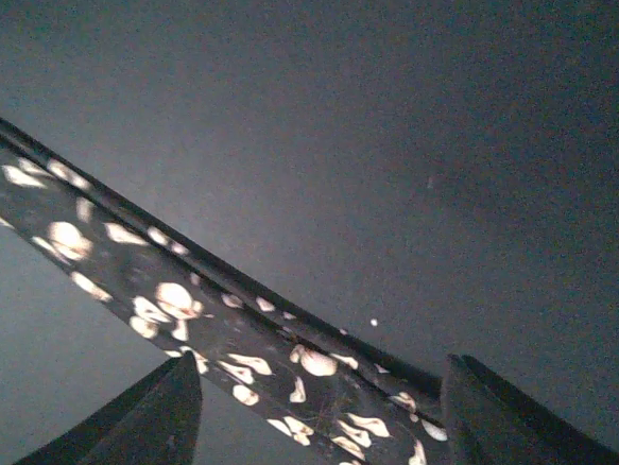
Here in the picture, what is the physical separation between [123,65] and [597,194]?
0.191 m

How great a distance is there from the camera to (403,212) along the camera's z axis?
0.524ft

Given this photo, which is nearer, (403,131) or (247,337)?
(403,131)

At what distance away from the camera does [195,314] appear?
7.46 inches

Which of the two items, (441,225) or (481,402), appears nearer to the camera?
(481,402)

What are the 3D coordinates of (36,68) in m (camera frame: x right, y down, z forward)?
(-0.124, -0.075, 0.187)

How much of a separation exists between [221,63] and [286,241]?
7.6cm

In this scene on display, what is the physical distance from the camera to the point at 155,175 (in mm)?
184

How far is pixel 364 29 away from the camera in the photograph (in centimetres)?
14.9

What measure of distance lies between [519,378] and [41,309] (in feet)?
0.763

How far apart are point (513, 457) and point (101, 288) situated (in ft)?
0.644

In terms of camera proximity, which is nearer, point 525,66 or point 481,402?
point 481,402

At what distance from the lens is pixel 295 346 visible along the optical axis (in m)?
0.182

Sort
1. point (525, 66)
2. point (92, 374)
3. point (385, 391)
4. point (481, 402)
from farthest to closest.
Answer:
point (92, 374) > point (385, 391) > point (525, 66) > point (481, 402)

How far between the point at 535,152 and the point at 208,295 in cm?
14.2

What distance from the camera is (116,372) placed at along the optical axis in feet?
0.705

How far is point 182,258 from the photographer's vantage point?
0.615 feet

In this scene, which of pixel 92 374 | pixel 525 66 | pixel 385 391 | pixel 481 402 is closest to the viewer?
pixel 481 402

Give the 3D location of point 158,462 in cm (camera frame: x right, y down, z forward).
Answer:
(-2.8, 4.3, 7.7)

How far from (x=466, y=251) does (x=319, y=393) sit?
89mm

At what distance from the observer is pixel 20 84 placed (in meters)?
0.191

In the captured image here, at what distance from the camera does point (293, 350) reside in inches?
7.18

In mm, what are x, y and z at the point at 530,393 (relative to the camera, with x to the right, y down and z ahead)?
(88, 64, 163)
